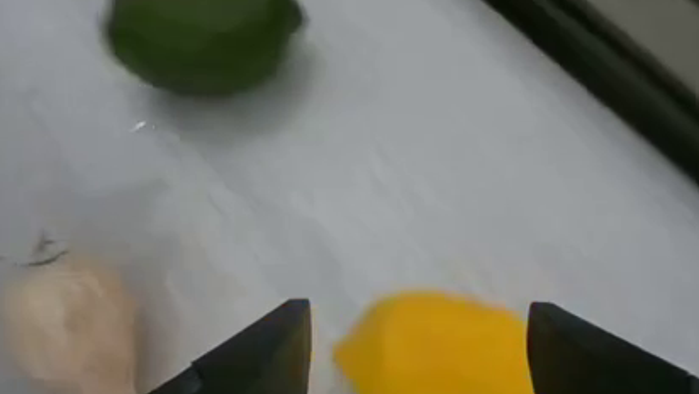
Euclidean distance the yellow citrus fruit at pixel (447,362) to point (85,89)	190 mm
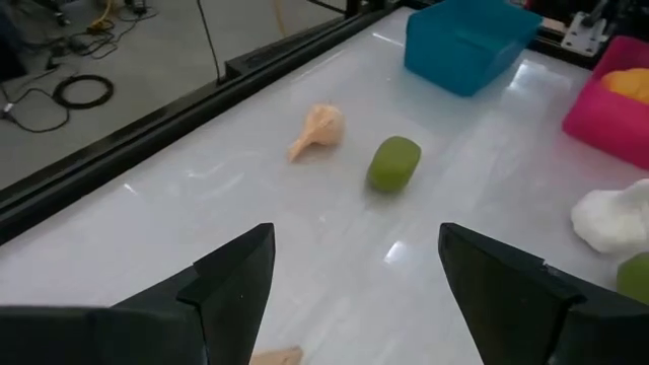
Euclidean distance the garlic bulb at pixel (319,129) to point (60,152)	1493 mm
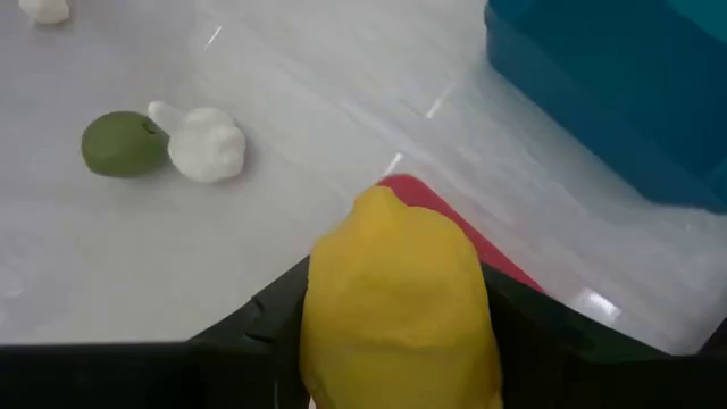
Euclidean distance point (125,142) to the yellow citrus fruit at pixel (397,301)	274 mm
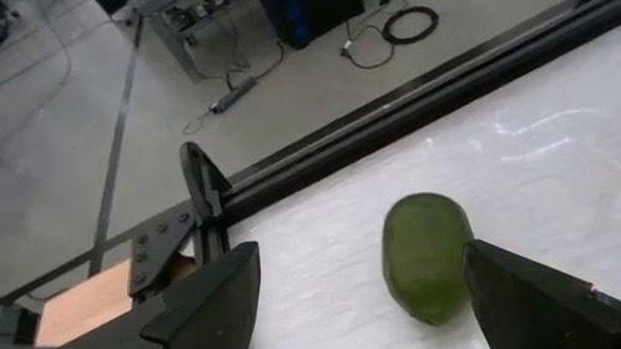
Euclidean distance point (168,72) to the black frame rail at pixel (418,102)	2641 mm
